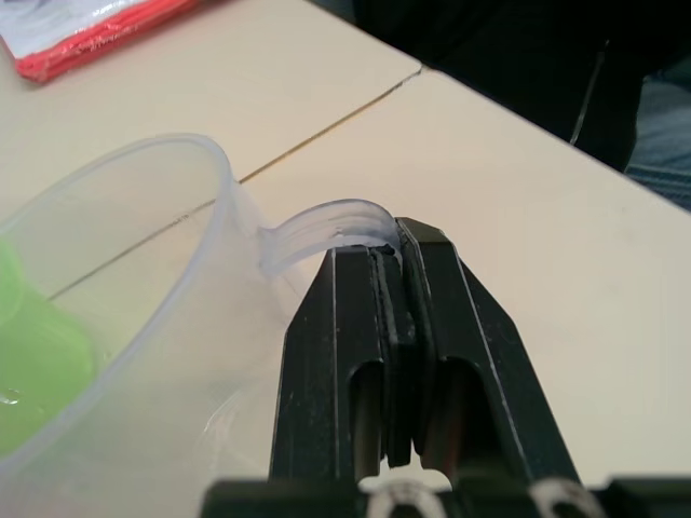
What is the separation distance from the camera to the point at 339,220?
0.288ft

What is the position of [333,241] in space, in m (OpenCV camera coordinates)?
(-0.003, -0.003, 0.086)

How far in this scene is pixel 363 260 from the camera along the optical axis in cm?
7.2

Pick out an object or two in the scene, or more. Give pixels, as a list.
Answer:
- cup [118,357]

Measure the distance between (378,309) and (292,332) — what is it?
0.54 inches

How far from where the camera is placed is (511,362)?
5.9 cm

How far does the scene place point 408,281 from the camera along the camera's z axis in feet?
0.228

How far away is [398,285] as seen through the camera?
0.070 metres

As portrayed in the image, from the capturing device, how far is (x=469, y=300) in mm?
65

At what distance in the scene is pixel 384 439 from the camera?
65mm

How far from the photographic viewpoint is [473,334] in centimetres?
6.1

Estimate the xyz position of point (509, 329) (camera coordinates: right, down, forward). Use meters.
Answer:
(0.025, 0.011, 0.063)

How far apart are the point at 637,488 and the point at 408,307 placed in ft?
0.124
